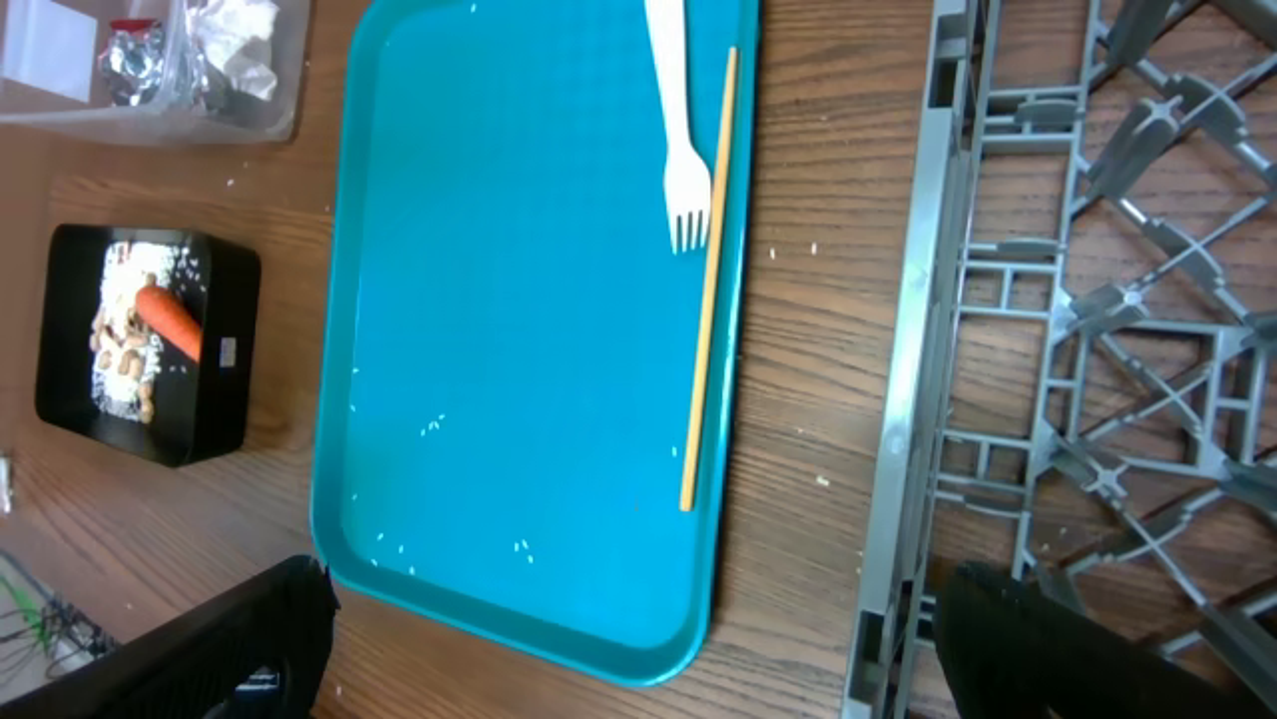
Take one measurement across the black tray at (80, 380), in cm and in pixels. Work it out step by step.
Actual span: about 20.0 cm
Edge pixels: (136, 453), (157, 228)
Span in pixels = sqrt((157 - 136)^2 + (453 - 228)^2) = 226 px
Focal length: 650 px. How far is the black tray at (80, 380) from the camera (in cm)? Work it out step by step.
Depth = focal length * actual span / span in pixels = 650 * 20.0 / 226 = 57.5 cm
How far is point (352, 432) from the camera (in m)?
0.459
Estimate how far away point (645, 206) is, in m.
0.357
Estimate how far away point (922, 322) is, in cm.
19.9
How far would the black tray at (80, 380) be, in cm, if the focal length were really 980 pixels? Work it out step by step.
Depth = focal length * actual span / span in pixels = 980 * 20.0 / 226 = 86.7 cm
